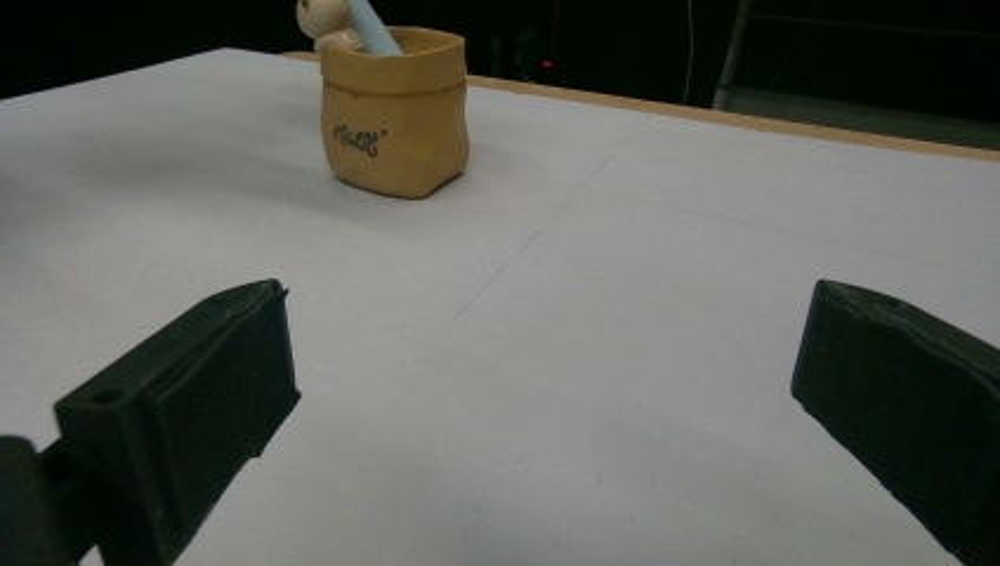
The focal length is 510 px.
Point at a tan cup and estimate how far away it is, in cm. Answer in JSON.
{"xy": [395, 97], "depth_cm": 25.6}
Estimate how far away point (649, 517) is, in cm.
13.9
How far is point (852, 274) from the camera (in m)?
0.228
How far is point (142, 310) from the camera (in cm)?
21.1
